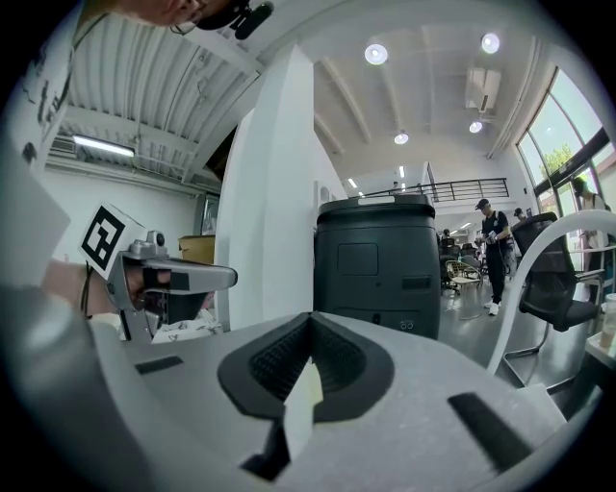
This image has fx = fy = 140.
**Need depth of point column 435, row 201 from the camera. I need it in metres. No need to be exact. Use a full sentence.**
The image puts point column 435, row 201 at a depth of 4.13 metres.

**Which is the more faraway one, point column 273, row 270 or point column 398, row 126? Use a full sentence.**
Out of point column 273, row 270 and point column 398, row 126, the one further from the camera is point column 398, row 126.

**Tell me if point column 264, row 258 is nearer to the camera than 0.18 metres.**
No.

**Estimate the distance from the camera to point column 419, row 135. I need it in metres. No need to be exact. Use a full sentence.**
From the lens, point column 419, row 135 is about 4.05 metres away.

**Range to point column 243, row 246? I need it in metres. No need to be exact. Use a full sentence.**
Point column 243, row 246 appears at a camera distance of 0.43 metres.

**Tell me the distance from the viewpoint to point column 297, row 282. I need it in metres. No need to be exact. Use a full sentence.**
The scene depth at point column 297, row 282 is 0.49 metres.

**How far do you reckon point column 264, row 258 is from point column 419, row 135? I need it in metres. No need to be exact. Use a full sentence.**
In the real scene, point column 264, row 258 and point column 419, row 135 are separated by 7.05 metres, point to point.

